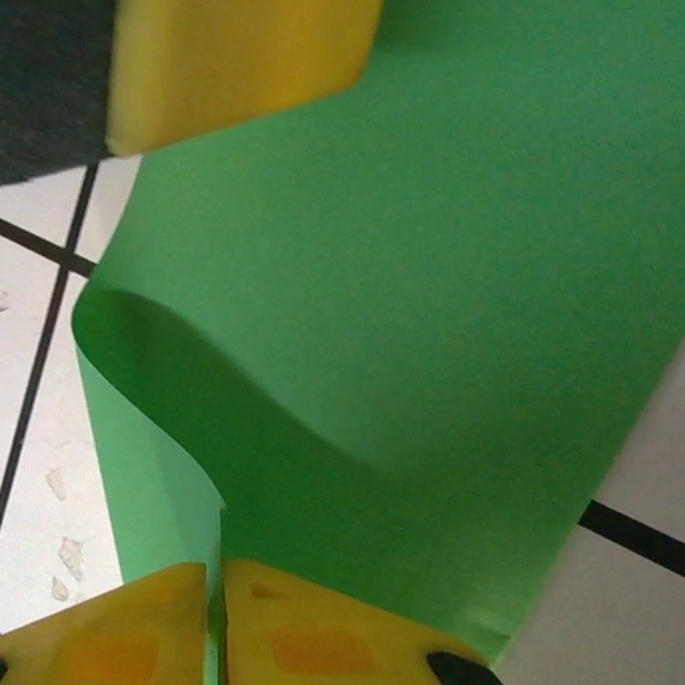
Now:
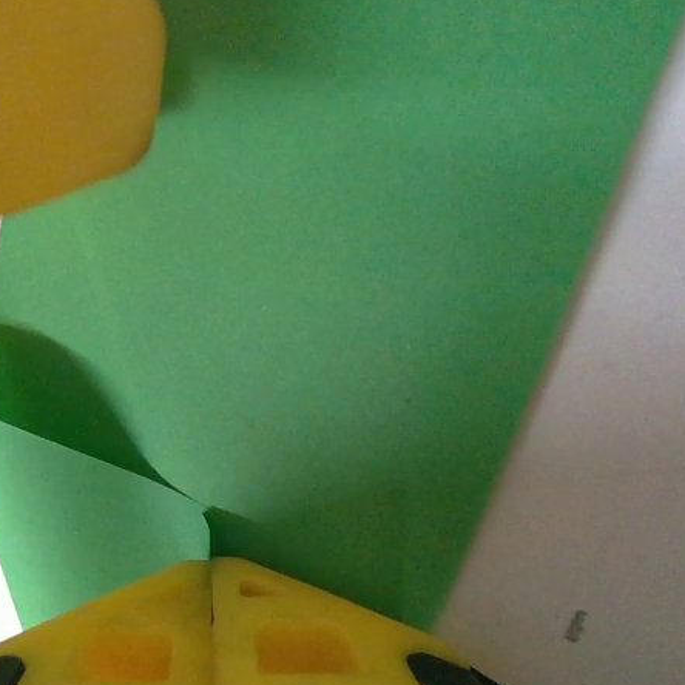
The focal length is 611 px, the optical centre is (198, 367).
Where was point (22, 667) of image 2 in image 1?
on the gripper
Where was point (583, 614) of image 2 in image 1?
out of view
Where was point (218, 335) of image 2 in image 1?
[385, 236]
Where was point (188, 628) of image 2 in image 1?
on the gripper
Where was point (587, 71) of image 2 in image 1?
out of view
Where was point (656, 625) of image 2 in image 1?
out of view
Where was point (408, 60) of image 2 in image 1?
out of view
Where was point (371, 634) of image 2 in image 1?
on the gripper
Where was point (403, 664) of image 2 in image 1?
on the gripper
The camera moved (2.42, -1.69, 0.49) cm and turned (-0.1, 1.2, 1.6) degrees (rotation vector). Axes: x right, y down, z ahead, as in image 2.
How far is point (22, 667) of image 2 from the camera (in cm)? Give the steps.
In image 1: it moves with the camera, so can't triangulate
Depth ≈ 6.2 cm
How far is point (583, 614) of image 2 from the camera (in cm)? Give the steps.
In image 1: out of view, so can't triangulate
Depth ≈ 6.8 cm
